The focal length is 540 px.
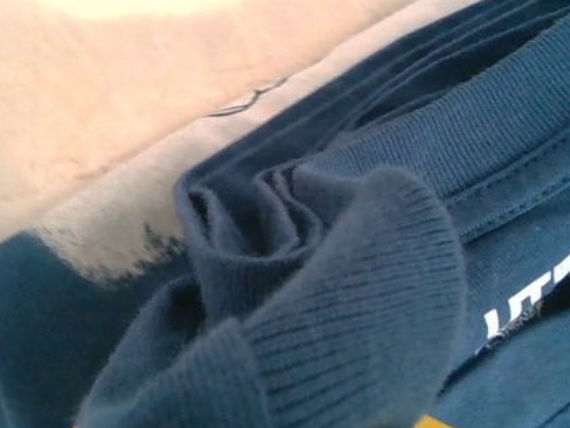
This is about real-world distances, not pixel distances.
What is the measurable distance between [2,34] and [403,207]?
0.093 meters

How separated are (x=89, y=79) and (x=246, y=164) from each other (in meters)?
0.041

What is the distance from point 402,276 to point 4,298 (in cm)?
8.2

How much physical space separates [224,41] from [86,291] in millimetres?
73

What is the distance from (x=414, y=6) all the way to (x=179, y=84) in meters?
0.088

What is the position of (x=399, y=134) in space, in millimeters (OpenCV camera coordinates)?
(24, -17, 112)

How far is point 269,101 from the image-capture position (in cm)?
14.0

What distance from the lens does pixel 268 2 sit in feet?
0.485

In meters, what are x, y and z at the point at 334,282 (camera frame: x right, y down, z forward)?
(0.006, 0.008, 0.063)

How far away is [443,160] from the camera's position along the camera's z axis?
4.32 inches

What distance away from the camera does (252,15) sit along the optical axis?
0.145 metres

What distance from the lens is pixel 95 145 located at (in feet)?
0.397

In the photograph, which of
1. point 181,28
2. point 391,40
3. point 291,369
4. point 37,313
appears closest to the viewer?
point 291,369

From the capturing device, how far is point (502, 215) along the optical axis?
0.108 m

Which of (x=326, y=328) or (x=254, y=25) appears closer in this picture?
(x=326, y=328)

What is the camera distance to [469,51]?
5.88 inches

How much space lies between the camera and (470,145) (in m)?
0.109

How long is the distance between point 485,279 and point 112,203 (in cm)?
8.1

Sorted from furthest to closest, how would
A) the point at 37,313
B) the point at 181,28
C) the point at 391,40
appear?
the point at 391,40, the point at 181,28, the point at 37,313

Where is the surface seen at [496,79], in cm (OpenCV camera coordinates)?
(4.3, -2.8, 11.1)

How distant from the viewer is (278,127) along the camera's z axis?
13.2cm

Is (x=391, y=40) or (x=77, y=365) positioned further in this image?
(x=391, y=40)

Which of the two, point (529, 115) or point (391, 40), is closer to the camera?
point (529, 115)
